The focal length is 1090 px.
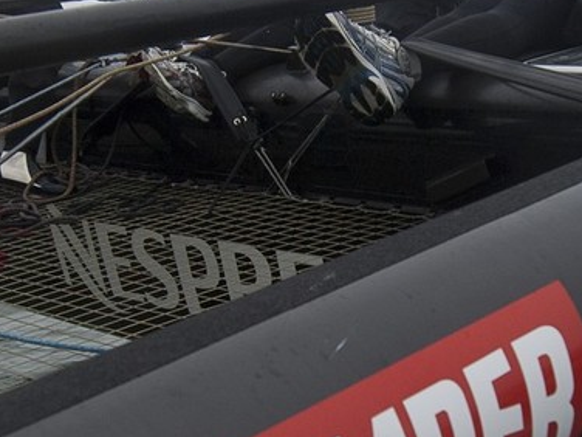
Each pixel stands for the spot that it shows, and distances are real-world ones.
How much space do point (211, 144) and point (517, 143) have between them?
1.07m

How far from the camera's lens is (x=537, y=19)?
8.20 feet

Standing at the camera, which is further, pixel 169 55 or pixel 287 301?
pixel 169 55

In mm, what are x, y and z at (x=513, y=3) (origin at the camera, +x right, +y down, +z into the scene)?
(517, -498, 2535)

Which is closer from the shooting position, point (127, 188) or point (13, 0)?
point (13, 0)

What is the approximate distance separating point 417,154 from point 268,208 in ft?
1.54

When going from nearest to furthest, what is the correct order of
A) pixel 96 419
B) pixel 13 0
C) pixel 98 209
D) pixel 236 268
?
pixel 96 419 < pixel 13 0 < pixel 236 268 < pixel 98 209

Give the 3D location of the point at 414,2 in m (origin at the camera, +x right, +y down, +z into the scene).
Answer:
(0.34, -0.60, 3.05)

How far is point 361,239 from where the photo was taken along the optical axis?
7.67ft

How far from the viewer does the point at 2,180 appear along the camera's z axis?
3.57 metres

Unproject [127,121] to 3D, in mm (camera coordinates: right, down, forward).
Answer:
(-472, -280, 3231)

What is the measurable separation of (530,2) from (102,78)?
987 millimetres

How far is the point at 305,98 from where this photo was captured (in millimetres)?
2597

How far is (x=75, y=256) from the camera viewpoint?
2.80 meters

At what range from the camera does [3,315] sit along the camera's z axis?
290cm

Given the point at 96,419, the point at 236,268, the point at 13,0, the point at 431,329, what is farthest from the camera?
the point at 236,268

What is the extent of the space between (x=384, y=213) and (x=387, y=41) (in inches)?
16.6

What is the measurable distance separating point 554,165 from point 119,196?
137 cm

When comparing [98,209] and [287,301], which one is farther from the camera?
[98,209]

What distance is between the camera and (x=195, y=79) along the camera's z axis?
2815 millimetres

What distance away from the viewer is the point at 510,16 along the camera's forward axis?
8.17 feet

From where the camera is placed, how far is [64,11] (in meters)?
1.01

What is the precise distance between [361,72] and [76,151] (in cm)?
127
